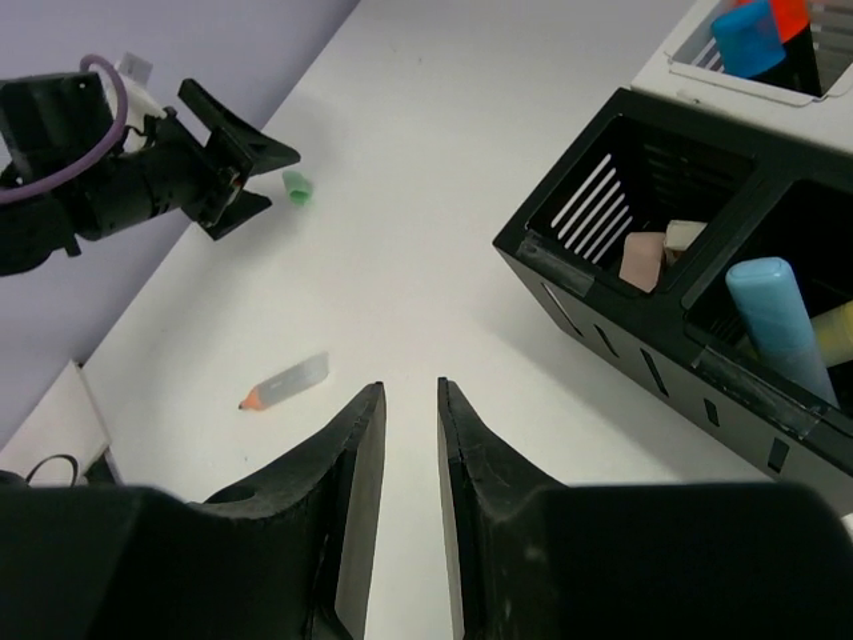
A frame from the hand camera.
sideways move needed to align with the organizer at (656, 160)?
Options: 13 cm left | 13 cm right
13 cm right

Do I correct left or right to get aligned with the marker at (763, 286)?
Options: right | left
right

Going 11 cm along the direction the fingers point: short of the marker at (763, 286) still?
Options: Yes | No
No

